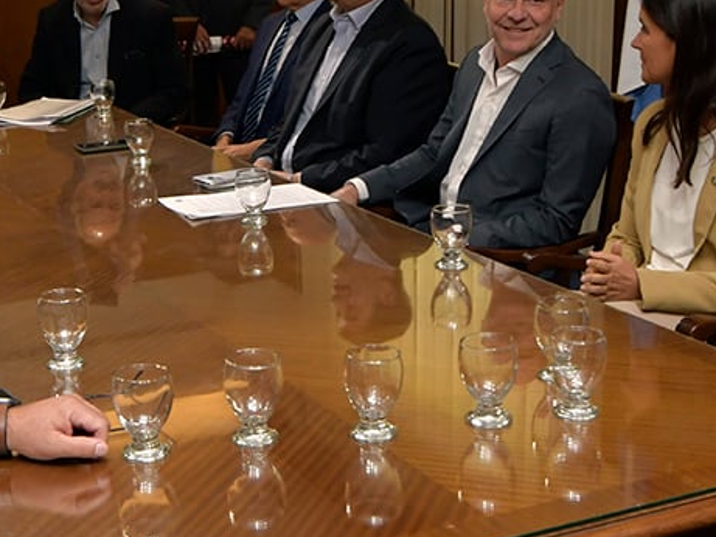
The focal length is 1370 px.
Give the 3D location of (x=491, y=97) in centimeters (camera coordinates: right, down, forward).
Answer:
(34, -44, 354)

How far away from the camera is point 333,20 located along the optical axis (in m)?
4.26

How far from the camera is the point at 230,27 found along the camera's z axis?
6.32 m

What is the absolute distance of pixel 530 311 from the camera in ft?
7.11

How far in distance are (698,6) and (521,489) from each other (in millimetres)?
1583

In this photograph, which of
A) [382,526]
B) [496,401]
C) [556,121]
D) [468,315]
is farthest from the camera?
[556,121]

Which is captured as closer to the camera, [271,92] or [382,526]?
[382,526]

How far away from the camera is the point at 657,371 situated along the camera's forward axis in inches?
74.1

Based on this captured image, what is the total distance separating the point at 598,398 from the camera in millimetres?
1778

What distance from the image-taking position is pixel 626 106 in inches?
130

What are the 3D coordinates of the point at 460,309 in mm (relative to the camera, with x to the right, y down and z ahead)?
(160, 65, 2175)

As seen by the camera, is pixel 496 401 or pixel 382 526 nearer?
pixel 382 526

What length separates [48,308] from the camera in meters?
1.87

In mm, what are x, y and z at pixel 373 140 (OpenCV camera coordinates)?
(43, -373, 4007)

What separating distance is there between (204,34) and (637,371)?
13.1ft

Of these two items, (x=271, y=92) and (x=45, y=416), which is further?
(x=271, y=92)

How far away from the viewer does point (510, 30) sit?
11.1ft

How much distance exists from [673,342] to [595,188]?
52.7 inches

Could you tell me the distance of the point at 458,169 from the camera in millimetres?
3538

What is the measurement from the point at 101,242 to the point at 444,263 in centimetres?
67

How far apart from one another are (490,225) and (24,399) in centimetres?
174

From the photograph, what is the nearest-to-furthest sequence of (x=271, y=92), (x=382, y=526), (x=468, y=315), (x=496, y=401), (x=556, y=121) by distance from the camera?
1. (x=382, y=526)
2. (x=496, y=401)
3. (x=468, y=315)
4. (x=556, y=121)
5. (x=271, y=92)

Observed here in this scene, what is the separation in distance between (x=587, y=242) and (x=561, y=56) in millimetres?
489
